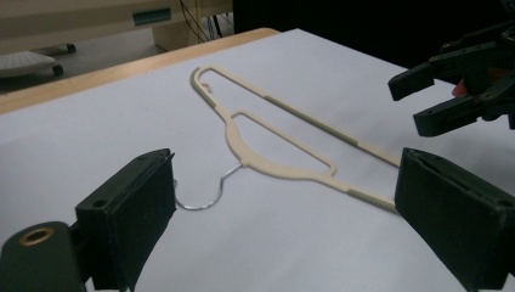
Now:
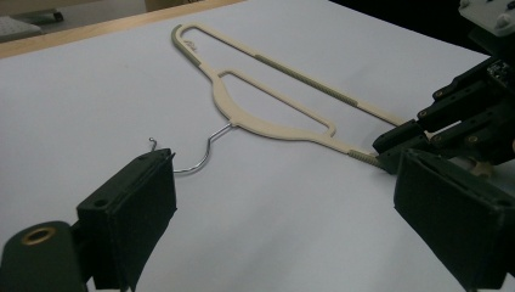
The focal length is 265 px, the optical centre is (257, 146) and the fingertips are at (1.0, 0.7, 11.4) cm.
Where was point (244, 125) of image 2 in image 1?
[254, 165]
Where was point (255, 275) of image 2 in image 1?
out of view
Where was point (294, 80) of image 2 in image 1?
[300, 121]
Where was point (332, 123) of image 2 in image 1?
[333, 162]
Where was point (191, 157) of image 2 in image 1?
[204, 194]
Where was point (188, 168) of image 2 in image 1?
[201, 204]
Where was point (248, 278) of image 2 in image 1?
out of view
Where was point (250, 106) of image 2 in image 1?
[259, 146]
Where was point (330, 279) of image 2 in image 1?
out of view
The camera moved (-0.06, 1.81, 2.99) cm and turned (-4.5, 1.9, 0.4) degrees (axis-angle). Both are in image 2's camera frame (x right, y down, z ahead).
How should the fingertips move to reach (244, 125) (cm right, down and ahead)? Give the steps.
In image 1: (254, 165)
Lens distortion: small
With the camera's turn undone = (254, 165) rotated by (4.5, -1.9, -0.4) degrees = (245, 144)
Shift in y = 144 - 125 = 19 px
Pixels from centre = 144 - 146 = -2 px
Depth = (focal length × move down - pixels from centre × move ahead) / shift = (265 × 1.81 - (-2) × 2.99) / 19 = (479.65 - (-5.98)) / 19 = 485.63 / 19 = 25.6 cm
Right of the camera = (x - centre x) × depth / focal length = (244 - 257) × 25.6 / 265 = -1.3 cm
Down from the camera = (y - centre y) × depth / focal length = (125 - 146) × 25.6 / 265 = -2.0 cm
Offset = (right, down, depth) - fingertips = (-1.3, -2.0, 25.6) - (1.0, 0.7, 11.4) = (-2.3, -2.7, 14.2) cm
Between the fingers? no
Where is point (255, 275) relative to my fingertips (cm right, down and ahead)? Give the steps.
In image 1: out of view, so can't triangulate
Estimated depth ≈ 16.1 cm
Right of the camera = (x - centre x) × depth / focal length = (255 - 257) × 16.1 / 265 = -0.1 cm
Down from the camera = (y - centre y) × depth / focal length = (275 - 146) × 16.1 / 265 = 7.8 cm
Offset = (right, down, depth) - fingertips = (-0.1, 7.8, 16.1) - (1.0, 0.7, 11.4) = (-1.1, 7.1, 4.7) cm
Between the fingers? no
